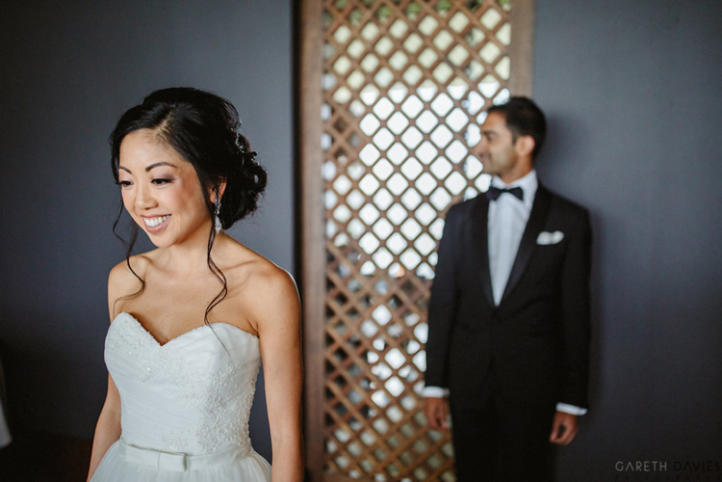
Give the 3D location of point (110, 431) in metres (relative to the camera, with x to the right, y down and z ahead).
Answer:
(-0.55, 0.42, 1.12)

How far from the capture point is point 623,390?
1970mm

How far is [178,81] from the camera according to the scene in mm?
2441

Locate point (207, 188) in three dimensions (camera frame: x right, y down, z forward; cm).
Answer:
(-30, -10, 99)

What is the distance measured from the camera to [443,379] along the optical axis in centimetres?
178

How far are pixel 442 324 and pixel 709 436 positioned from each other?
1123 mm

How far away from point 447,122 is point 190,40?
128 centimetres

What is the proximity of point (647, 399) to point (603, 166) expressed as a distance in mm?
912

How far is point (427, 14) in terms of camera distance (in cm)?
214

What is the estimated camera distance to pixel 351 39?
7.23ft

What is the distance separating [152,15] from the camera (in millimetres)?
2441

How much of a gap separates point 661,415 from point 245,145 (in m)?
1.84

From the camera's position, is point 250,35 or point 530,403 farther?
point 250,35

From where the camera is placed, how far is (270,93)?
7.48ft

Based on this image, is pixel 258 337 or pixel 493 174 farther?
pixel 493 174

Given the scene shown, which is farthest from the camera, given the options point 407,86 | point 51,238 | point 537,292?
point 51,238

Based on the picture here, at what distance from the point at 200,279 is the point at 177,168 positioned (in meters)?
0.25

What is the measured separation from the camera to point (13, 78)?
2.67 metres

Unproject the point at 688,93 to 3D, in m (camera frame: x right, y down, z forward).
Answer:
(1.18, -0.53, 1.83)

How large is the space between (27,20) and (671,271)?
324 cm

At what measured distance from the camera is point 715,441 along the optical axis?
1901 millimetres

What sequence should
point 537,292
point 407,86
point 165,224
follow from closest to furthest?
point 165,224 → point 537,292 → point 407,86

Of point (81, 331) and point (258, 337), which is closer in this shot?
point (258, 337)
